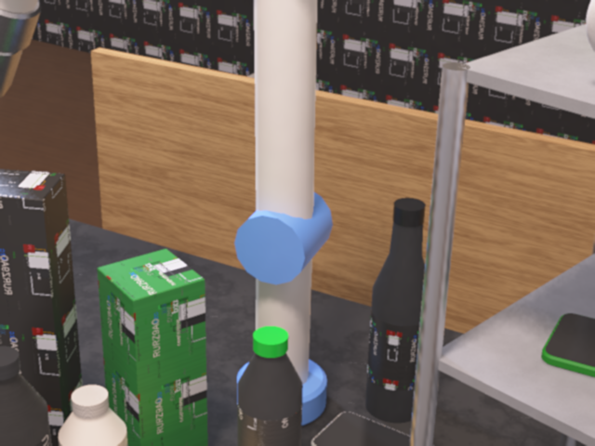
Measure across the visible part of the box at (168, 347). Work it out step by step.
True size ~ 9.6 cm
Edge pixels: (103, 349), (206, 347)
Apparent size = sqrt((206 - 103)**2 + (349 - 347)**2) = 103 px
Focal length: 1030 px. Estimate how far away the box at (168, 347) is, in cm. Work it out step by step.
Distance = focal length * true size / apparent size = 1030 * 9.6 / 103 = 96.0 cm
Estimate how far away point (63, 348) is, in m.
0.91
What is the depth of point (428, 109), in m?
4.02
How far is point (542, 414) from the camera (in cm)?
68.6
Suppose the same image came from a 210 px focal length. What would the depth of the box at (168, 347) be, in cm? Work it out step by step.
Distance = focal length * true size / apparent size = 210 * 9.6 / 103 = 19.6 cm
